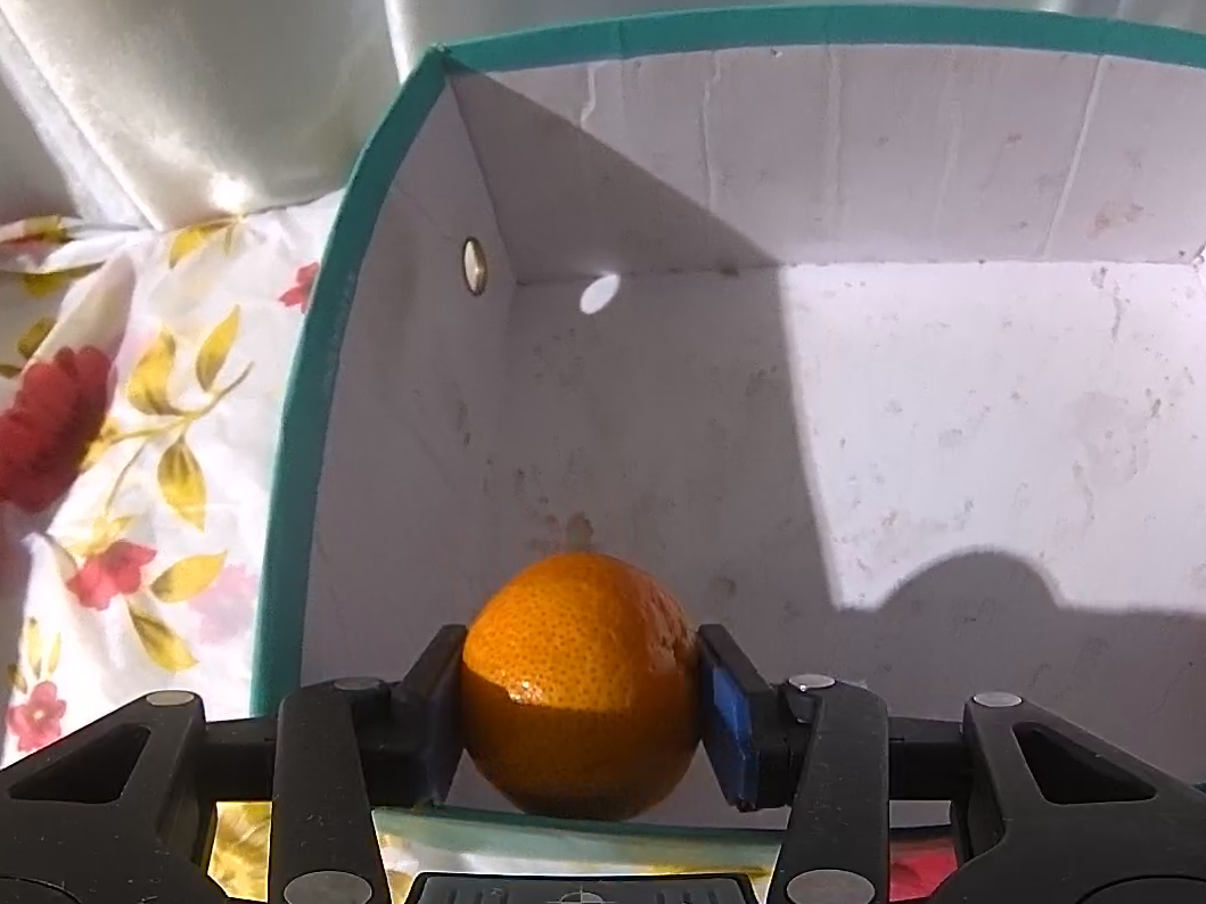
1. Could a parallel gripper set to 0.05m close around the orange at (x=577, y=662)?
Yes.
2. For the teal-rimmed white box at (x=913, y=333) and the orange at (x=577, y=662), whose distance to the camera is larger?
The teal-rimmed white box.
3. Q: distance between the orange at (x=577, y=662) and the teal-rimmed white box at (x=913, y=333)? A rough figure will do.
0.21m.
